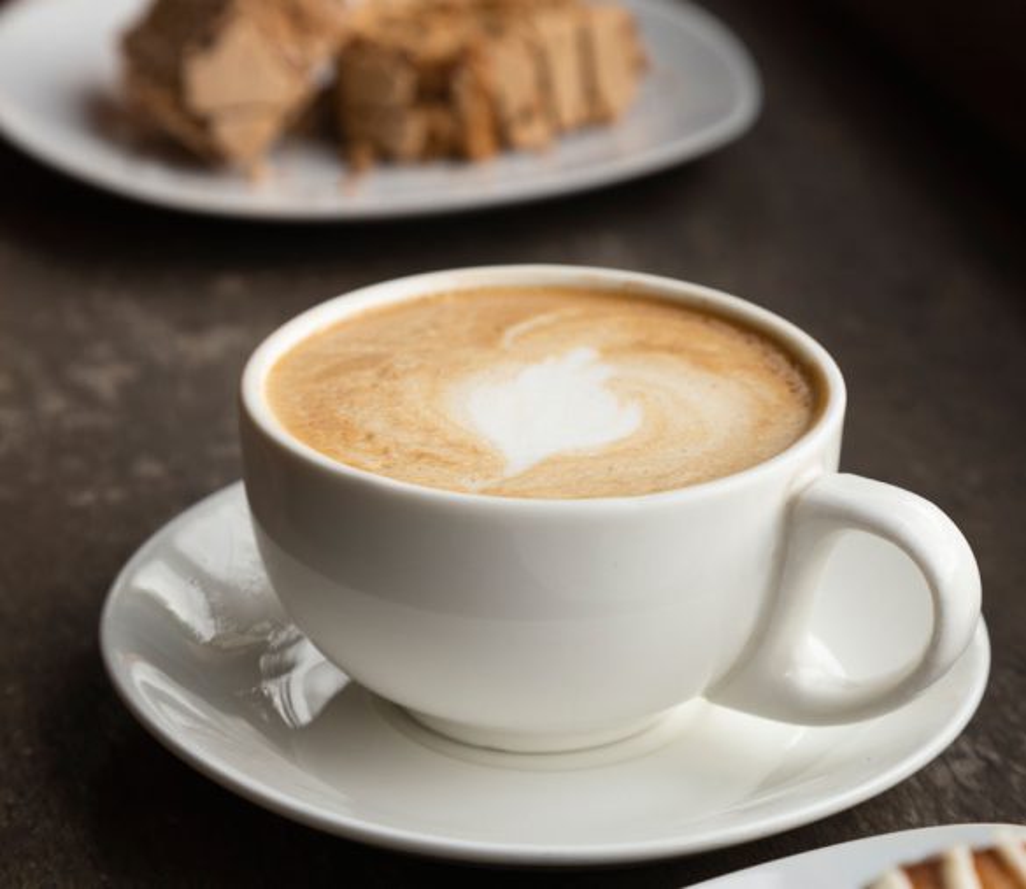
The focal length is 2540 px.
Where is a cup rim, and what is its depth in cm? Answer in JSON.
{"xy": [528, 279], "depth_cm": 47.5}
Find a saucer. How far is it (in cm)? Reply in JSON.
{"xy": [500, 800], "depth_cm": 41.1}
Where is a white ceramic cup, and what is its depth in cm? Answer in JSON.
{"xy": [588, 570], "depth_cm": 39.4}
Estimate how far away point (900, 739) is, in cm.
41.4
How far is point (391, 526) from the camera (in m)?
0.396
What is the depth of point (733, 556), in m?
0.403
